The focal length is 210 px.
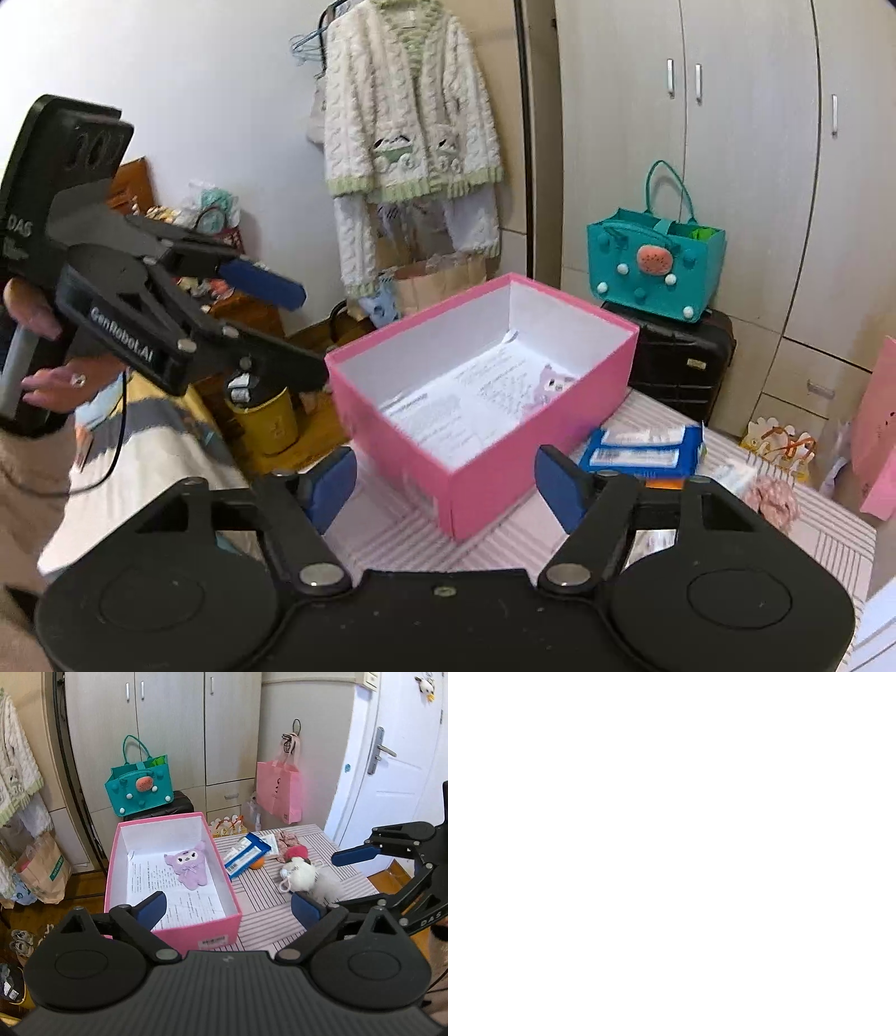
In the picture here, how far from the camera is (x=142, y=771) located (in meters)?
0.82

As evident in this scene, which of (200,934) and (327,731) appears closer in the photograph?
(200,934)

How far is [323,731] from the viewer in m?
0.71

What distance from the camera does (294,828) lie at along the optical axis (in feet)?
2.18

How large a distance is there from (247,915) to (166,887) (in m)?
0.19

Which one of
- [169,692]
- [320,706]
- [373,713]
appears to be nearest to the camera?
[373,713]

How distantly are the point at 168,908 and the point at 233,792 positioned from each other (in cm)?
107.3

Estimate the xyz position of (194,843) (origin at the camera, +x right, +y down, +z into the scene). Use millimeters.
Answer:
(-82, -4, 537)

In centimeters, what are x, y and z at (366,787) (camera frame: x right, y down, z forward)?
(63.5, -26.4, 76.8)

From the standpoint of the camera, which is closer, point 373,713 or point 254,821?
point 373,713

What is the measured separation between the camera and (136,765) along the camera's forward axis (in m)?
0.92

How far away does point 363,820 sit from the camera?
2.955 ft

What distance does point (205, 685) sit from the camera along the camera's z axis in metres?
0.85

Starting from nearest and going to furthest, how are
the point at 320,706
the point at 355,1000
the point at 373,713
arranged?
the point at 355,1000 < the point at 373,713 < the point at 320,706

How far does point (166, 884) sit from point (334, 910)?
414 millimetres

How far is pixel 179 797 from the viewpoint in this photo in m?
1.05

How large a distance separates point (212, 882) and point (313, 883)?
0.750ft

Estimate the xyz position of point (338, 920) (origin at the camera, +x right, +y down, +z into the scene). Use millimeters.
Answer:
(50, 34, 80)

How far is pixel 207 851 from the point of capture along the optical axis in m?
0.47

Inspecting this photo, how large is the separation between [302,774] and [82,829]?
1360mm

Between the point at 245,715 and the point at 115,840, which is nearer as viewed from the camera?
the point at 115,840

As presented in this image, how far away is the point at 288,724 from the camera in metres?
0.92

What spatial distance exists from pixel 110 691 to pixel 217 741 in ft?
2.18
